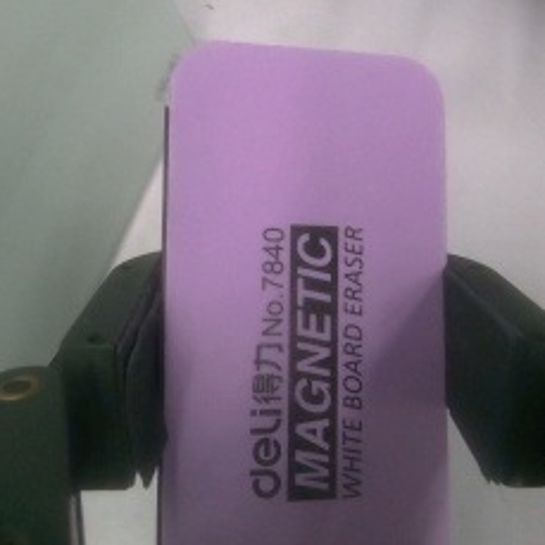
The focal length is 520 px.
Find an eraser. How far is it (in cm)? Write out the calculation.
Pixel: (305, 248)
Edges: (165, 293), (441, 293)
Size in the image = 441 − 165 = 276 px
Actual size ≈ 4.3 cm
Depth = focal length × actual size ÷ size in the image = 520 × 4.3 ÷ 276 = 8.1 cm
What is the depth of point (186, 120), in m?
0.08
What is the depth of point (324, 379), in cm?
7.7
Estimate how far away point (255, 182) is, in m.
0.08
